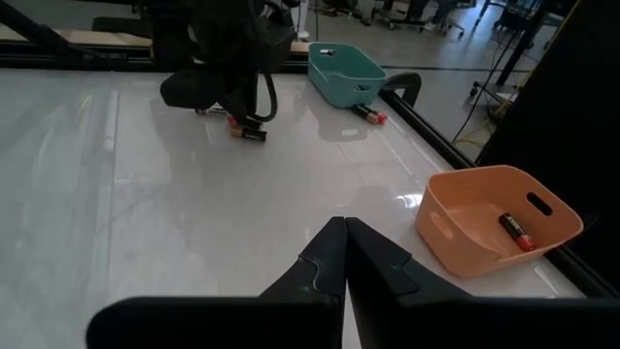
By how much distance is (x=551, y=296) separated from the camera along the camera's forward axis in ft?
1.028

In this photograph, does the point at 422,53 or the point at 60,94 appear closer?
the point at 60,94

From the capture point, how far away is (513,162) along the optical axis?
4.579 feet

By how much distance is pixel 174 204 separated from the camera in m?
0.315

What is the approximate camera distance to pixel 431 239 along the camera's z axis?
319 mm

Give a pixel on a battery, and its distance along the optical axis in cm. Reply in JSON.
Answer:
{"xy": [514, 231], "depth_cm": 35.3}

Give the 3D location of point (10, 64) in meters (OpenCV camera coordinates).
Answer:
(-0.424, -0.156, 0.437)

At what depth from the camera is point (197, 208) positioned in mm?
316

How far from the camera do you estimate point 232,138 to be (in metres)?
0.414

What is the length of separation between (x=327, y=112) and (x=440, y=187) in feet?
0.775

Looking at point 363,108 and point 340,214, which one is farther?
point 363,108

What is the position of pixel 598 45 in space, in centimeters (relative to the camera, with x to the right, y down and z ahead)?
(97.3, -44.6, 106.4)

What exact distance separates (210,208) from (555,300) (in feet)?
1.028

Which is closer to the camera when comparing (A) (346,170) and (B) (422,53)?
(A) (346,170)

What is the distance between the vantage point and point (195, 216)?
30.8 cm

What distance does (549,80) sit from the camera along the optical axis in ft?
4.037

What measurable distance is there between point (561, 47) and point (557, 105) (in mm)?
220

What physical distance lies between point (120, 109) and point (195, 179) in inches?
6.86
